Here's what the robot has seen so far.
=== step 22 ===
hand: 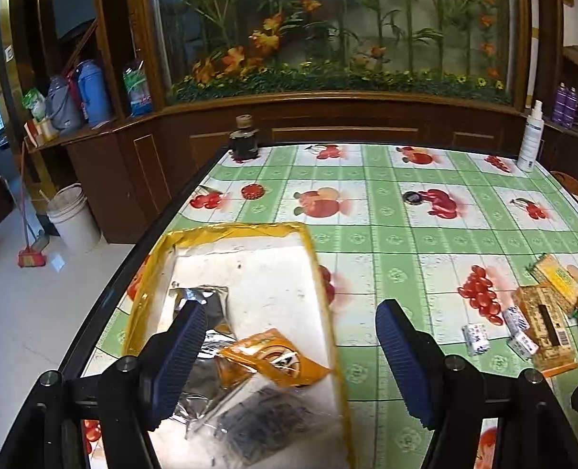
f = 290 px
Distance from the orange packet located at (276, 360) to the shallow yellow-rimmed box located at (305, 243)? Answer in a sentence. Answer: The actual distance between the shallow yellow-rimmed box located at (305, 243) and the orange packet located at (276, 360) is close to 0.152 metres.
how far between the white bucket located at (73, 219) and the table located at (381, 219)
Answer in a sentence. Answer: The table located at (381, 219) lies at a distance from the white bucket located at (73, 219) of about 1.800 metres.
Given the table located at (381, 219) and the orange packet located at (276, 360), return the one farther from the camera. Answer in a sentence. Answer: Between the table located at (381, 219) and the orange packet located at (276, 360), the more distant from the lens is the table.
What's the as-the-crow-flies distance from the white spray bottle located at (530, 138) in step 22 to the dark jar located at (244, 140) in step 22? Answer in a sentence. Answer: A straight line from the white spray bottle located at (530, 138) in step 22 to the dark jar located at (244, 140) in step 22 would be 0.657 metres long.
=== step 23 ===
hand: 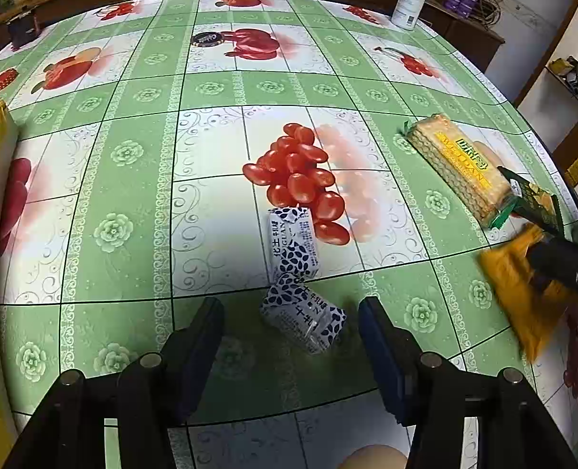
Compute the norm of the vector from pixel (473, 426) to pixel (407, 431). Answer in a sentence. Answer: The vector from pixel (473, 426) to pixel (407, 431) has a length of 0.045 metres.
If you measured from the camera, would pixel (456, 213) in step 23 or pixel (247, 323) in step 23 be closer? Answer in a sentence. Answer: Between pixel (456, 213) in step 23 and pixel (247, 323) in step 23, the lens is nearest to pixel (247, 323) in step 23.
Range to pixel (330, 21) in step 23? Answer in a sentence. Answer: The camera sees pixel (330, 21) in step 23 at a depth of 0.337 metres.
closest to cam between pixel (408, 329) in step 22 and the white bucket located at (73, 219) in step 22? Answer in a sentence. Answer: Looking at pixel (408, 329) in step 22 and the white bucket located at (73, 219) in step 22, the camera sits closer to pixel (408, 329) in step 22.
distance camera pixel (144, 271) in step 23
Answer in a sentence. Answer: Pixel (144, 271) in step 23 lies at roughly 0.129 metres from the camera.
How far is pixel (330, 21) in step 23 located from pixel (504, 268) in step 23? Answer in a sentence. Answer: The actual distance between pixel (330, 21) in step 23 and pixel (504, 268) in step 23 is close to 0.382 metres.
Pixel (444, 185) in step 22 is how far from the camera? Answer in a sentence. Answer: The z-distance from the camera to pixel (444, 185) in step 22 is 0.488 metres.
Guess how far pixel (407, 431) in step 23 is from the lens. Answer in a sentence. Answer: Relative to the camera, pixel (407, 431) in step 23 sits at a depth of 0.107 metres.
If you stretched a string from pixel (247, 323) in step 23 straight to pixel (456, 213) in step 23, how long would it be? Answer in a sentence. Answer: The actual distance between pixel (247, 323) in step 23 and pixel (456, 213) in step 23 is close to 0.157 metres.
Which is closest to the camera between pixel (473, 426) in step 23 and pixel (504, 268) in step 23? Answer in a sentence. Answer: Of the two, pixel (473, 426) in step 23 and pixel (504, 268) in step 23, the one nearest the camera is pixel (473, 426) in step 23.
